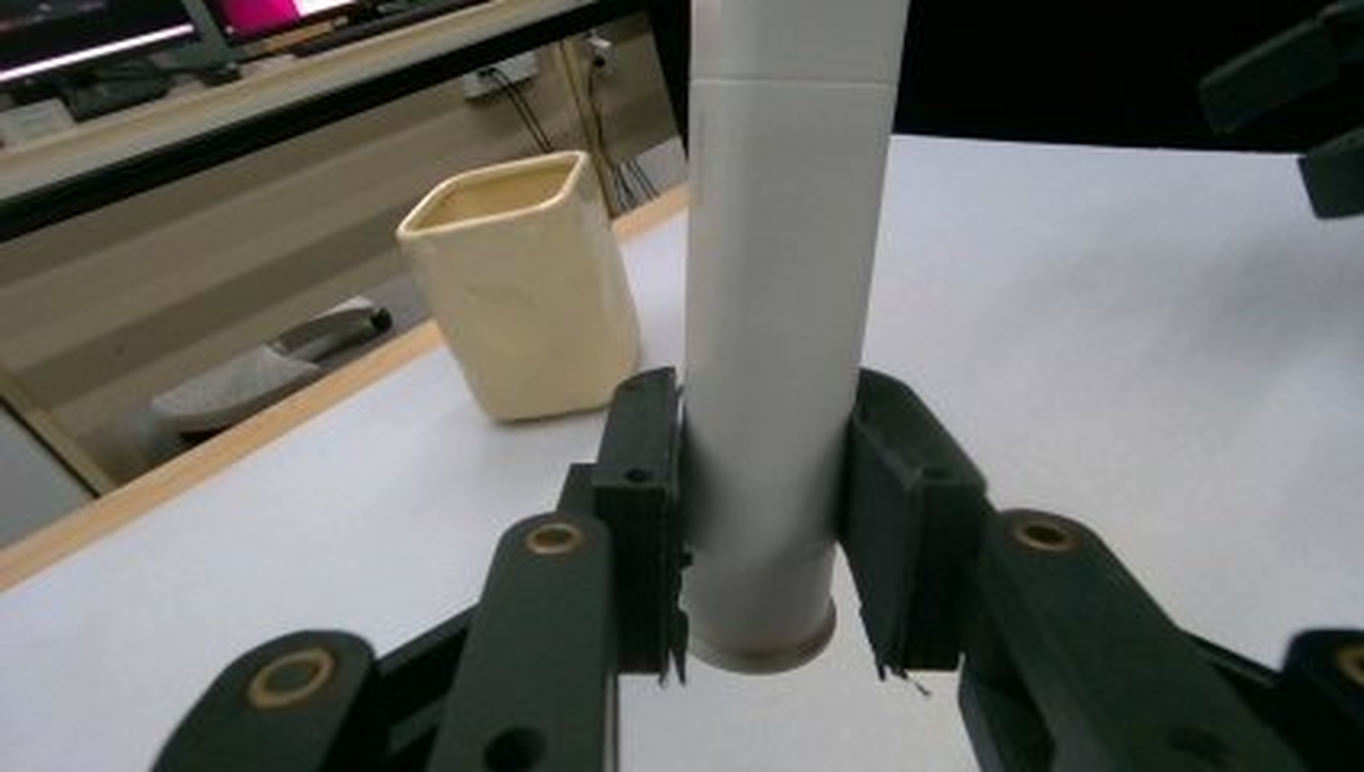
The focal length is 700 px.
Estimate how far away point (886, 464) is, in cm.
8.0
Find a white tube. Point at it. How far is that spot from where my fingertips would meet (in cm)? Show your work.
Where the fingertips would meet: at (742, 432), depth ~ 11.4 cm
White tube: at (792, 56), depth ~ 7.3 cm
Forward = object depth - fingertip depth = 7.3 - 11.4 = -4.1 cm
Right of the fingertips ~ 0.2 cm
Down from the fingertips ~ -4.2 cm
Straight-line distance = sqrt(forward**2 + right**2 + down**2) = sqrt((-4.1)**2 + 0.2**2 + (-4.2)**2) = 5.9 cm
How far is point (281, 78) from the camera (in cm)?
117.4
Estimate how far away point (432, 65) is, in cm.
107.2
